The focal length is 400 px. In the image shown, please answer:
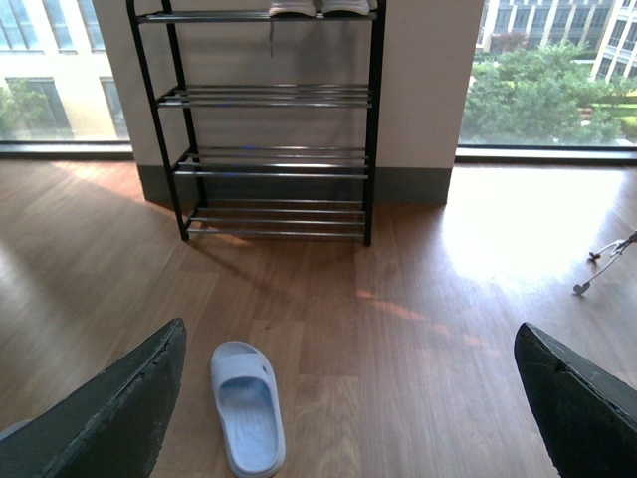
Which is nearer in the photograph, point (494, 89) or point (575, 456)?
point (575, 456)

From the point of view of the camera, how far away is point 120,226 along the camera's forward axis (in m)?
1.13

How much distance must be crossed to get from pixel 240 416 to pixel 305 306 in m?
0.29

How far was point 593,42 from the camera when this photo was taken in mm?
1309

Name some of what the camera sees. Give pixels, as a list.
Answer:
- wall (430, 85)

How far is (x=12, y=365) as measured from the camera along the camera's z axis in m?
0.74

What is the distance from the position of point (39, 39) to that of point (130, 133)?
56.5cm

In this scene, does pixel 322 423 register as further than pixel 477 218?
No

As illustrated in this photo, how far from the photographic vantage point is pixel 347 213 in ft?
3.83

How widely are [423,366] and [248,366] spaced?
31.5cm

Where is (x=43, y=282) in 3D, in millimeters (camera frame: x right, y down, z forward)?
(-656, 91, 935)

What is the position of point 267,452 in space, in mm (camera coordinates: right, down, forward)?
(-75, 305, 576)

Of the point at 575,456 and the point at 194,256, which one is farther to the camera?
the point at 194,256

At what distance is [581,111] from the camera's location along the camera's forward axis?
1.41 metres

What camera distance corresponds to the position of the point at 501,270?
0.94 metres

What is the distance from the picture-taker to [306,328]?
2.633ft

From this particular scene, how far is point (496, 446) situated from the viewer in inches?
23.52

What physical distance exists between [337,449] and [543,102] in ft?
4.56
